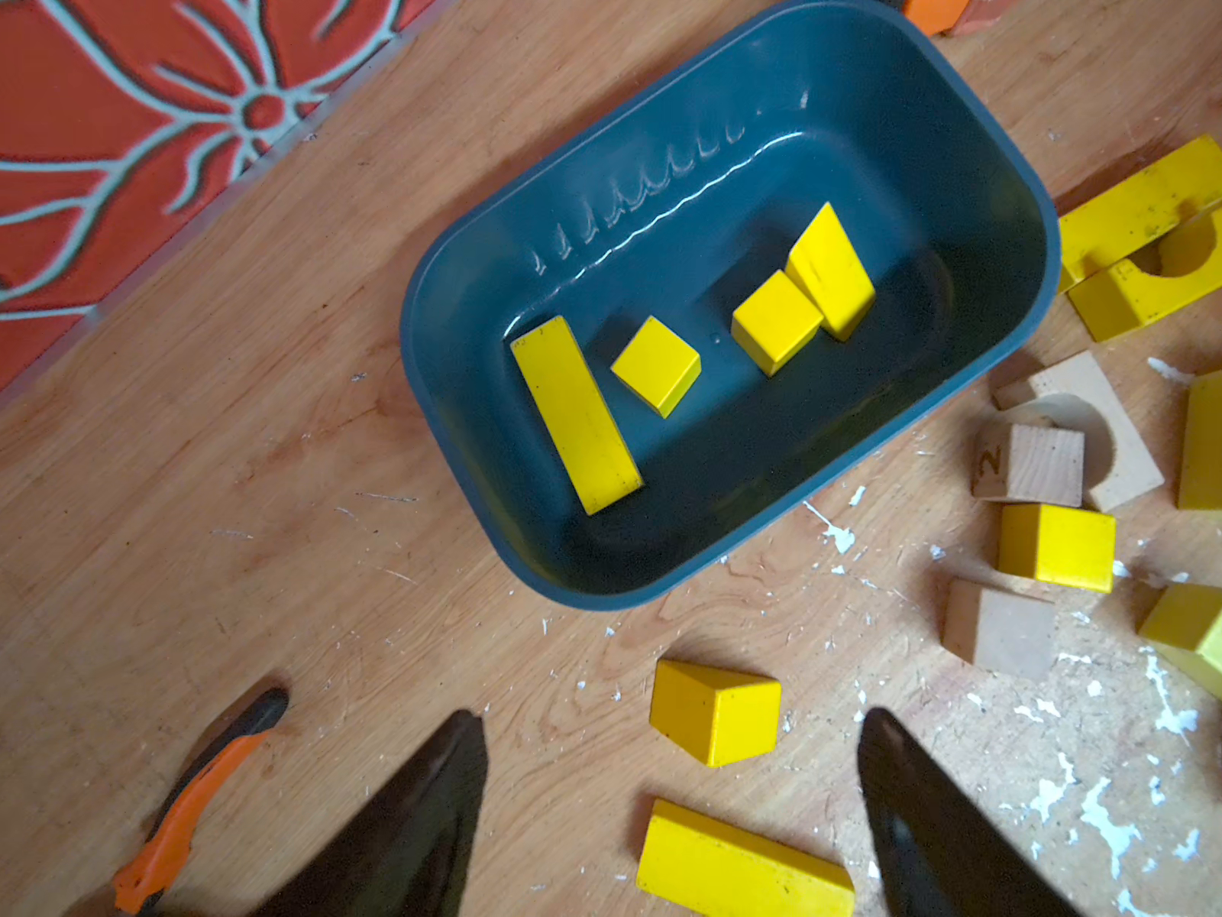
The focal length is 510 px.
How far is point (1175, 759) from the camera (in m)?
0.222
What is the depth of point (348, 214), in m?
0.292
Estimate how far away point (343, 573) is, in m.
0.266
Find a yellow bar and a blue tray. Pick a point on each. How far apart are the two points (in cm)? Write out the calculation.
Yellow bar: pixel (595, 456), depth ≈ 24.4 cm
Blue tray: pixel (819, 106), depth ≈ 25.7 cm
Gap in the image plane ≈ 19.7 cm
Depth gap = 25.7 - 24.4 = 1.3 cm
Straight-line distance = √(gap in the image plane² + depth gap²) = √(19.7² + 1.3²) = 19.7 cm
